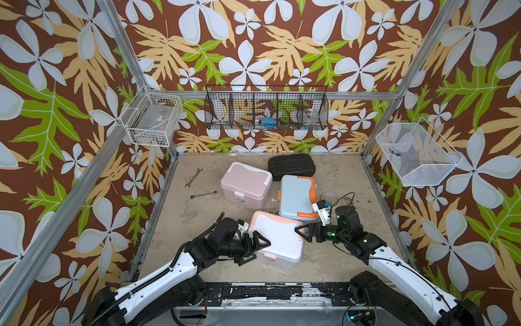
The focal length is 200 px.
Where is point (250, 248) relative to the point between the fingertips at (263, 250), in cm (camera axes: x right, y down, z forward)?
-4.4, -3.6, -8.6
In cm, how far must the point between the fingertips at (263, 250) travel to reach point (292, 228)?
13.8
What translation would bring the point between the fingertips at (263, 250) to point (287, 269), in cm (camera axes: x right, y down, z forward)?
10.0, 11.2, 7.8
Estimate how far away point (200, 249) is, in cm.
58.0
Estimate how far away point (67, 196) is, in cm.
55.5
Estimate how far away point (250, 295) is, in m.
0.761
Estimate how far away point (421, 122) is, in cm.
82.5
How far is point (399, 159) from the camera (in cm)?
95.4
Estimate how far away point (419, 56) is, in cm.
81.5
